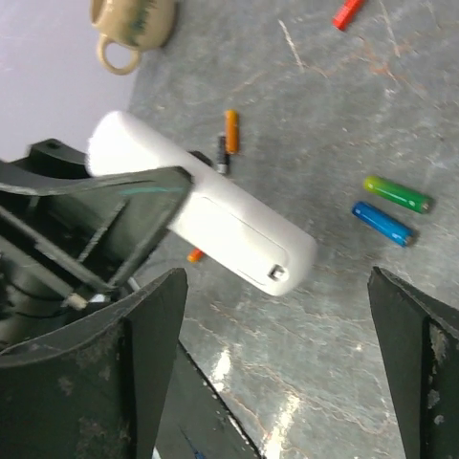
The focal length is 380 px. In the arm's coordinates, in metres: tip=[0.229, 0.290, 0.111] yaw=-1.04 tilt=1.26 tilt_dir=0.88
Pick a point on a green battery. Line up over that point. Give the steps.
Green battery: pixel (401, 195)
Going straight down, the gripper lands at: (404, 286)
Offset right in the picture ≈ 0.008 m
Offset up in the picture ≈ 0.052 m
Picture right, in the arm's axes = (cos(yaw), sin(yaw)) = (cos(-1.04), sin(-1.04)) = (0.506, -0.862)
Picture up, in the arm's axes = (-sin(yaw), cos(yaw)) = (0.862, 0.506)
Move = offset right × picture right + offset up × picture up = 0.008 × (0.506, -0.862) + 0.052 × (0.862, 0.506) = (0.049, 0.019) m
Target = tip + move = (0.229, 0.290) + (0.049, 0.019) = (0.278, 0.309) m
Length of the move = √(0.049² + 0.019²) = 0.053 m
Already lined up (within 0.02 m)? 0.053 ≥ 0.02, so no
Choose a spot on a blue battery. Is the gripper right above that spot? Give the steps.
Blue battery: pixel (366, 212)
Going straight down, the gripper lands at: (404, 286)
Offset right in the picture ≈ -0.016 m
Offset up in the picture ≈ 0.046 m
Picture right, in the arm's axes = (cos(yaw), sin(yaw)) = (cos(-1.04), sin(-1.04)) = (0.506, -0.862)
Picture up, in the arm's axes = (-sin(yaw), cos(yaw)) = (0.862, 0.506)
Move = offset right × picture right + offset up × picture up = -0.016 × (0.506, -0.862) + 0.046 × (0.862, 0.506) = (0.032, 0.037) m
Target = tip + move = (0.229, 0.290) + (0.032, 0.037) = (0.261, 0.327) m
Length of the move = √(0.032² + 0.037²) = 0.049 m
Lined up (within 0.02 m)? 0.049 ≥ 0.02, so no
